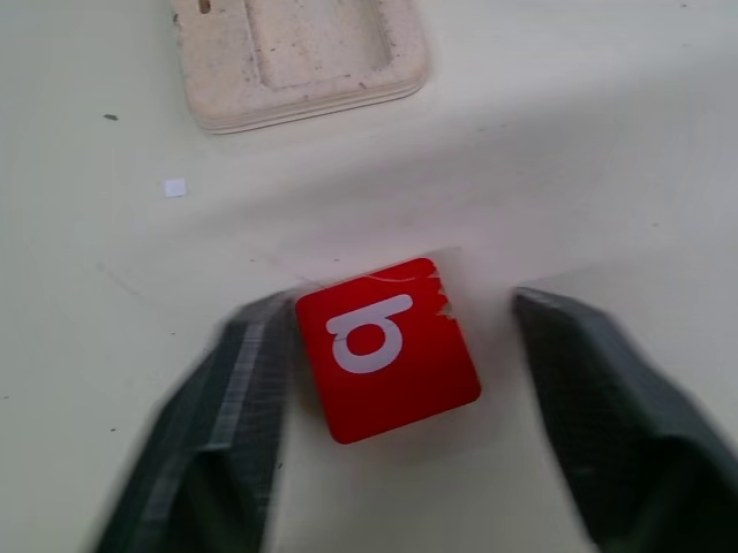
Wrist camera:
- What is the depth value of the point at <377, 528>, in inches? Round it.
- 3 inches
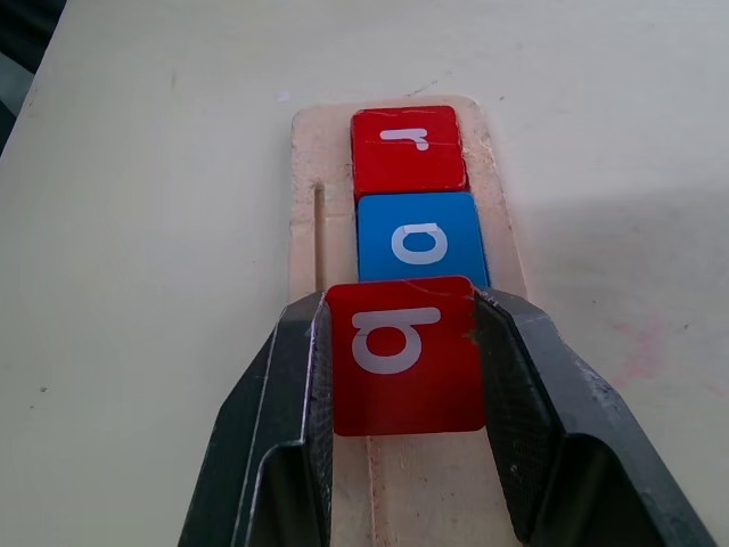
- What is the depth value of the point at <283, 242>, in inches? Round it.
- 5 inches
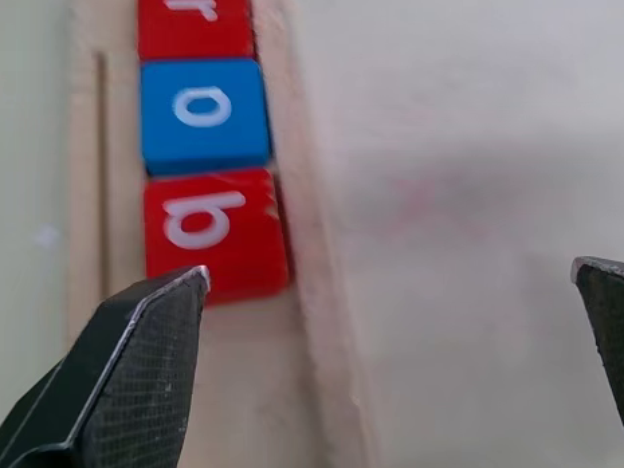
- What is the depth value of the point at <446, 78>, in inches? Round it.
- 6 inches
